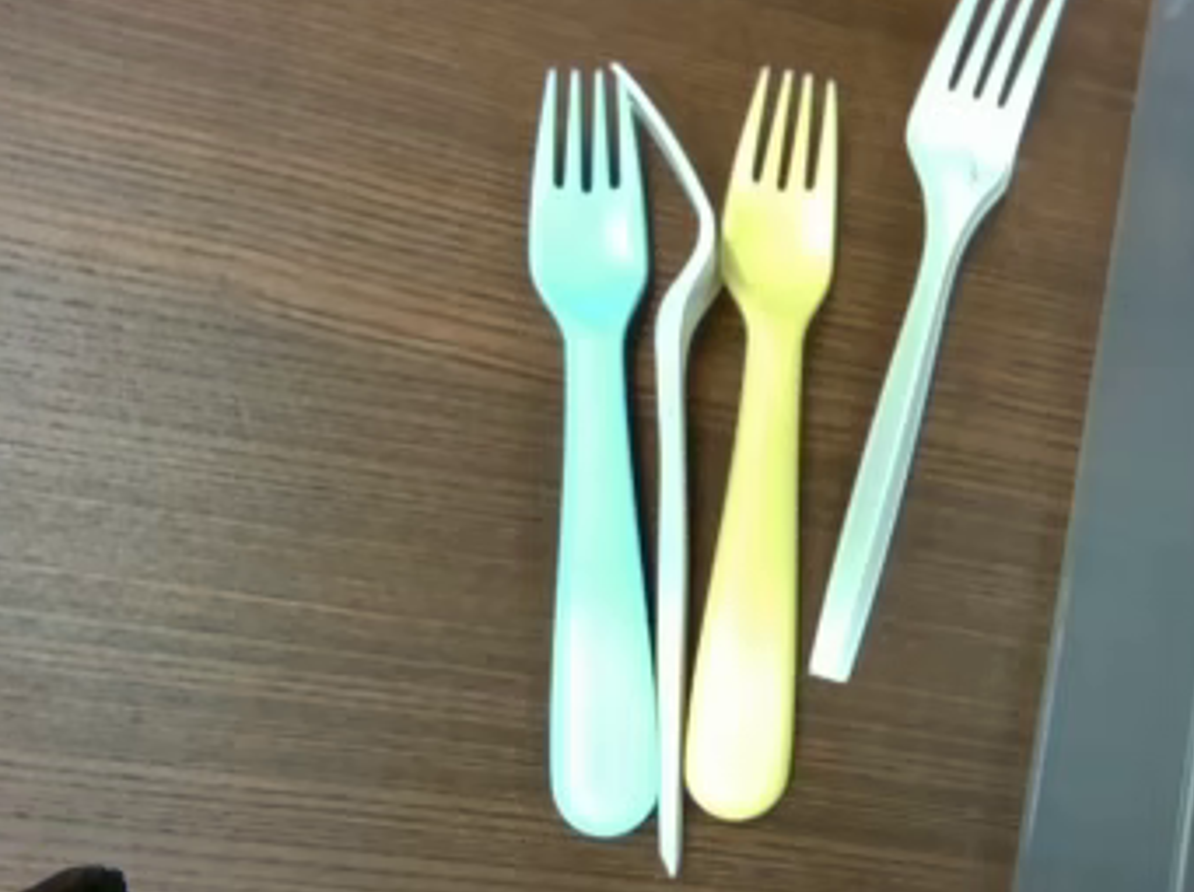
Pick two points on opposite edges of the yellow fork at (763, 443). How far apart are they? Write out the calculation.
Real size ≈ 16.5 cm
Edge pixels: (738, 820), (789, 73)
Size in the image = √((789 − 738)² + (820 − 73)²) = 749 px
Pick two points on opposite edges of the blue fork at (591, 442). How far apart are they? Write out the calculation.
Real size ≈ 15.2 cm
Edge pixels: (587, 123), (598, 833)
Size in the image = √((598 − 587)² + (833 − 123)²) = 710 px
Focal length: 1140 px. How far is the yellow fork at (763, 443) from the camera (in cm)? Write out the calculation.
Distance = focal length × real size / size in the image = 1140 × 16.5 / 749 = 25.1 cm
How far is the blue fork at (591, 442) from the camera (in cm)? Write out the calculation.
Distance = focal length × real size / size in the image = 1140 × 15.2 / 710 = 24.4 cm
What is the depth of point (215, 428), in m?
0.230
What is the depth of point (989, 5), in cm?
27.1
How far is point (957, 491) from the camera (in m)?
0.254
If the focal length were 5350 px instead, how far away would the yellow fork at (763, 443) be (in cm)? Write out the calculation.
Distance = focal length × real size / size in the image = 5350 × 16.5 / 749 = 117.9 cm
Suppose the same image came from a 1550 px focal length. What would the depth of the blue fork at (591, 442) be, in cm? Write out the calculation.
Distance = focal length × real size / size in the image = 1550 × 15.2 / 710 = 33.2 cm
